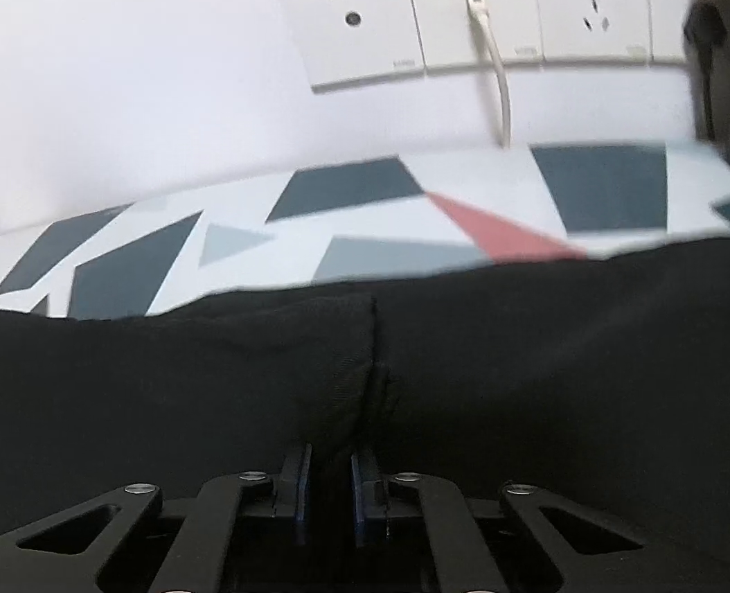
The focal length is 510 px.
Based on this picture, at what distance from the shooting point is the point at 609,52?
318 millimetres

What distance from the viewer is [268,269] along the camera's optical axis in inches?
12.11

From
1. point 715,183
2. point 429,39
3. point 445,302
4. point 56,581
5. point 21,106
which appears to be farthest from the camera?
point 21,106

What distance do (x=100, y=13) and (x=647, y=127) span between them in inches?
17.54

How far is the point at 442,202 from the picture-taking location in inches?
12.84

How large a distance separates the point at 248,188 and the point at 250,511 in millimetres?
347

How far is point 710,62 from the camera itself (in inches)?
11.60

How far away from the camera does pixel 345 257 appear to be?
301 millimetres

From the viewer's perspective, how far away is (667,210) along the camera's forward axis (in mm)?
275

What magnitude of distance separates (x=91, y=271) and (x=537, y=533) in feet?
1.240

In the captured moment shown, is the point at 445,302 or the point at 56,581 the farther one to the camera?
the point at 445,302

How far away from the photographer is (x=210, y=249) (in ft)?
1.116

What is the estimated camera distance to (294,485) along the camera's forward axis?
0.099 meters

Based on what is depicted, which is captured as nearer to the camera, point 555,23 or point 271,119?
point 555,23

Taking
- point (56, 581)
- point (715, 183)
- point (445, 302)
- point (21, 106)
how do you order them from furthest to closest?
point (21, 106), point (715, 183), point (445, 302), point (56, 581)

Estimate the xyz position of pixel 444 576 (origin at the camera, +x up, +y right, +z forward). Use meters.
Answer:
(-0.038, 0.011, 0.062)

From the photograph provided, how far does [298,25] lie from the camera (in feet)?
1.114

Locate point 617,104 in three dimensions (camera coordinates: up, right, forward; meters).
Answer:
(0.149, 0.195, 0.344)

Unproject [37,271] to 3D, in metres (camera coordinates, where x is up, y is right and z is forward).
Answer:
(0.026, -0.282, 0.384)

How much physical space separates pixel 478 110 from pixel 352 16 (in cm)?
11.7

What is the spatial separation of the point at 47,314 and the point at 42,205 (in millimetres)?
206

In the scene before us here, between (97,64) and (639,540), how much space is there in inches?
18.34

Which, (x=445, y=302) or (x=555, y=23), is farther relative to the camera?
(x=555, y=23)
